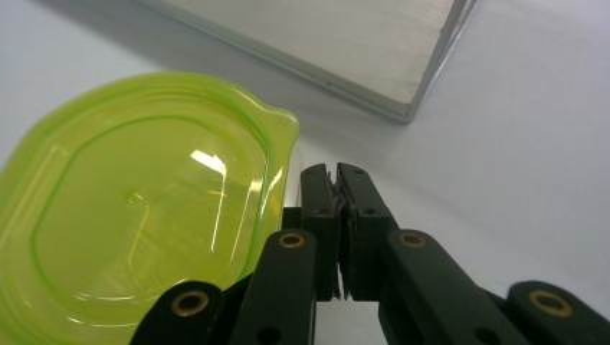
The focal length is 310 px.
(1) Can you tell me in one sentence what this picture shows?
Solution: A black gripper with its jaws together points over a pale surface, with a see-through yellow-green plastic lid or container on the left and part of a flat, light-coloured object with a corner at the top.
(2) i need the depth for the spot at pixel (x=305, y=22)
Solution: The spot at pixel (x=305, y=22) lies at roughly 20.8 centimetres from the camera.
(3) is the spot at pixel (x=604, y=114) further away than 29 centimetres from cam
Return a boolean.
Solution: False
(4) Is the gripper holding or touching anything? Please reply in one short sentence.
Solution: The gripper doesn't appear to be holding anything.
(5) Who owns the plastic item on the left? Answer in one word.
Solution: Unknown
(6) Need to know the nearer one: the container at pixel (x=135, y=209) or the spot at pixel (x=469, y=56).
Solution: The container at pixel (x=135, y=209) and the spot at pixel (x=469, y=56) differ in depth, and the closer of them is the container at pixel (x=135, y=209).
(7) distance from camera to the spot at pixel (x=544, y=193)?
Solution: The estimated depth of the spot at pixel (x=544, y=193) from the camera is 16.2 centimetres.
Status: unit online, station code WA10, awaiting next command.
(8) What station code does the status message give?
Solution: Station code WA10
